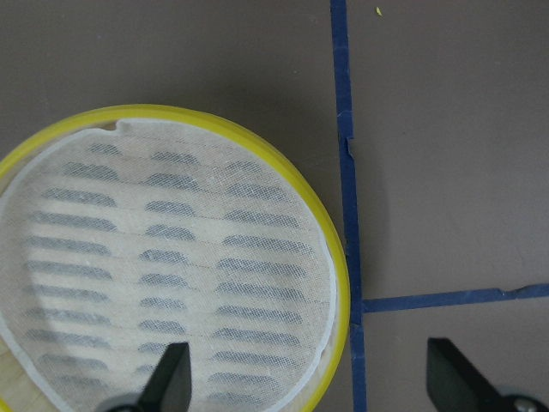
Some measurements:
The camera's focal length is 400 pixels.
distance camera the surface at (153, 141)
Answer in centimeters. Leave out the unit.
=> 23.1
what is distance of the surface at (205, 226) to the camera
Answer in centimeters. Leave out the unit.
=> 24.6
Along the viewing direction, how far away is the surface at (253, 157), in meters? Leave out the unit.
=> 0.229
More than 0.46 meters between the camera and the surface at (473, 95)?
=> nope
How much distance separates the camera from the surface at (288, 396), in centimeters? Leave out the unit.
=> 25.5
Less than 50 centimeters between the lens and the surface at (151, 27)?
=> yep
